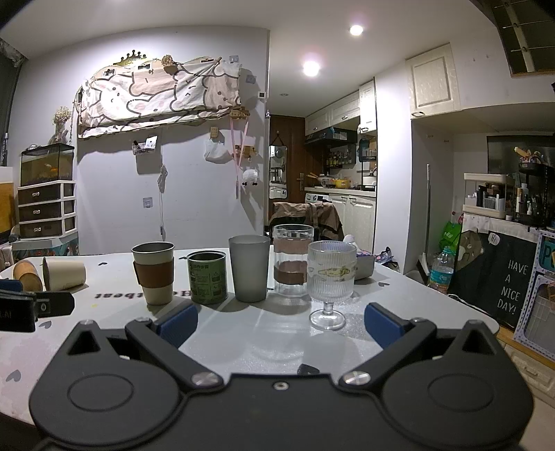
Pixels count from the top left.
closer one (the spot at (332, 129), the spot at (330, 309)) ... The spot at (330, 309)
depth of the spot at (338, 54) ... 5.0 ft
the spot at (318, 133) depth value ... 10.3 ft
depth reading for the spot at (409, 151) ... 5.3 ft
